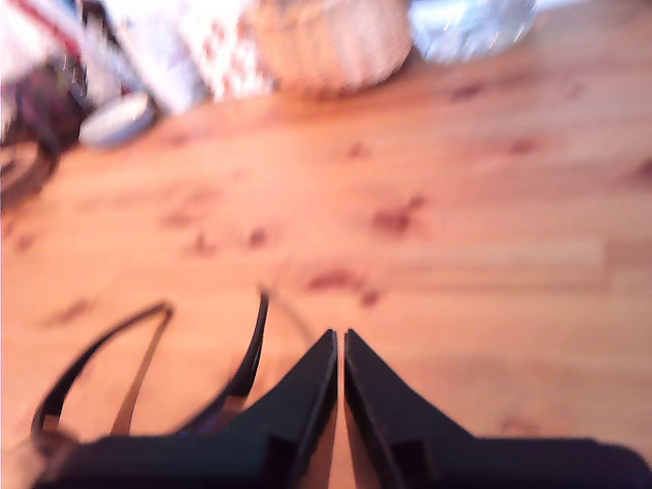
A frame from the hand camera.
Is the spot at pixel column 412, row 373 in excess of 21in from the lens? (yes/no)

no

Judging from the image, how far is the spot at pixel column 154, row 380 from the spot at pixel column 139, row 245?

8.0in

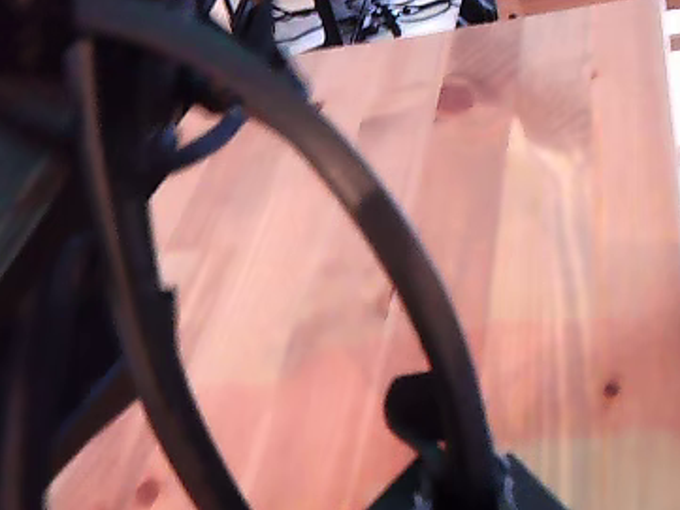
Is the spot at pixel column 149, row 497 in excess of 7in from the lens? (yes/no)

yes

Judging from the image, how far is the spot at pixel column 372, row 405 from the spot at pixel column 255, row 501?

2.4in

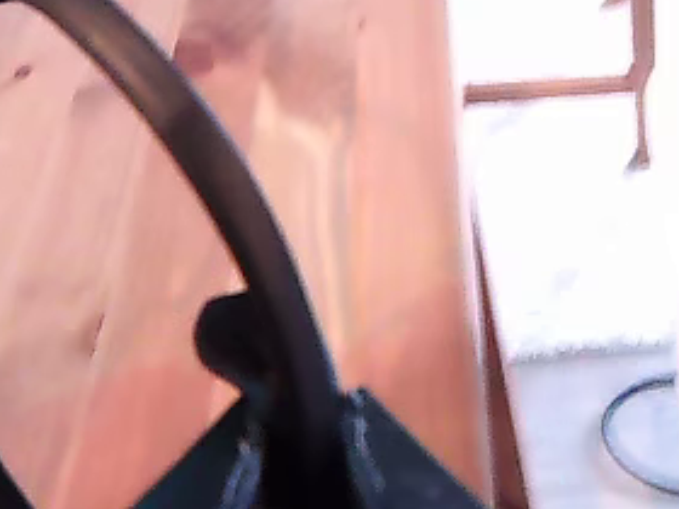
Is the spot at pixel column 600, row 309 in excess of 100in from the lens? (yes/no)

no

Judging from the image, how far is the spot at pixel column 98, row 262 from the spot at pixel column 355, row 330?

4.5in

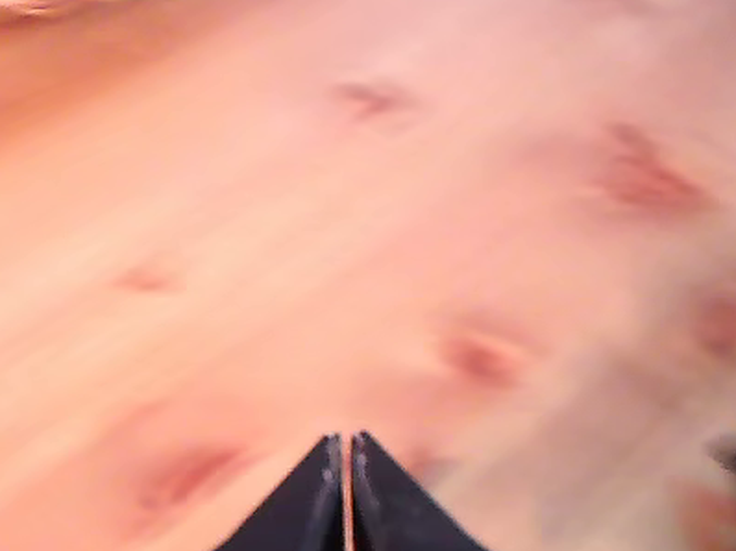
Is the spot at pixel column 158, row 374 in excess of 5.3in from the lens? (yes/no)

yes

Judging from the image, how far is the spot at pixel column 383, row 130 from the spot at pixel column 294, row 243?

3.3in

